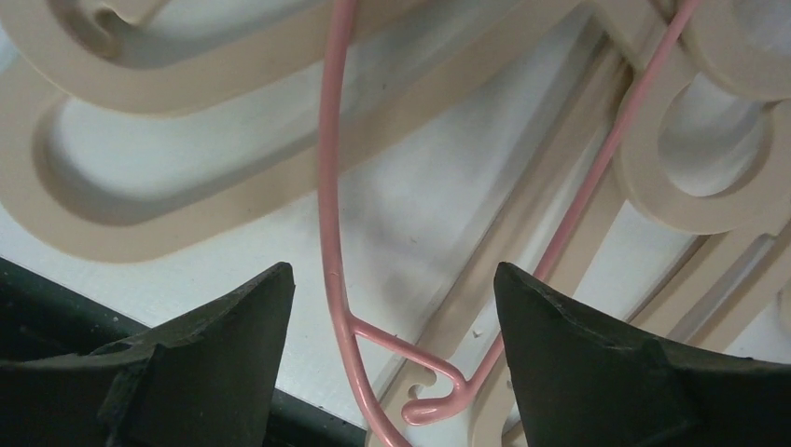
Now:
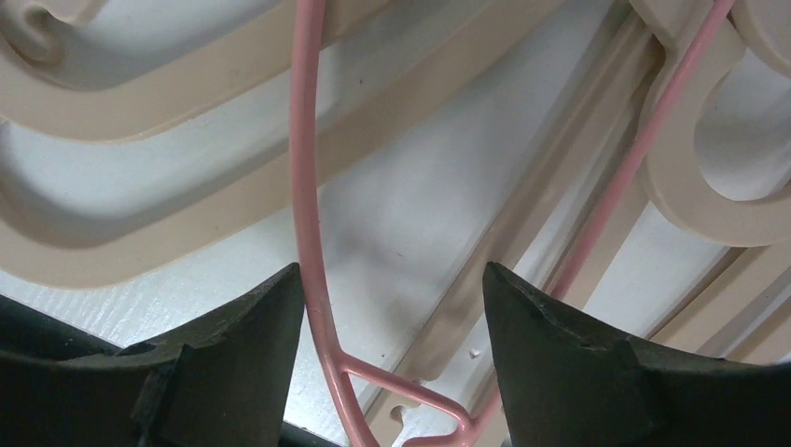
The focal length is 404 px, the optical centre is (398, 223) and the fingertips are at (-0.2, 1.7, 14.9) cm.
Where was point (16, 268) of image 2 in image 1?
[60, 242]
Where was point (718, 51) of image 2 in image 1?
[675, 71]
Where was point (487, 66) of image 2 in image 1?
[488, 77]
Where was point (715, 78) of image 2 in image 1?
[672, 94]
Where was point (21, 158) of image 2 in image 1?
[69, 138]
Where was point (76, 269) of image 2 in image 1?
[119, 246]
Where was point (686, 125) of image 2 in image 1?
[651, 133]
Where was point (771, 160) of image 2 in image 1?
[724, 162]
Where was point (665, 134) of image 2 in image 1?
[635, 139]
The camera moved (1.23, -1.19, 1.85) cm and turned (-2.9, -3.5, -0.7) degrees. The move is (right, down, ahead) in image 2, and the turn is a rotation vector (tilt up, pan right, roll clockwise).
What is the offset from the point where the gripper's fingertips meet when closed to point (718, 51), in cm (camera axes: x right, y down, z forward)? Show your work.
Match in image 1: (675, 71)
Lens distortion: too large to triangulate
Depth by eye ≈ 13.3 cm
Right of the camera ≈ 10.7 cm
Down from the camera ≈ -5.8 cm
Offset = (right, down, depth) − fingertips = (10.7, -5.8, 13.3) − (-0.2, 1.7, 14.9) = (10.9, -7.5, -1.6) cm
Between the fingers? no
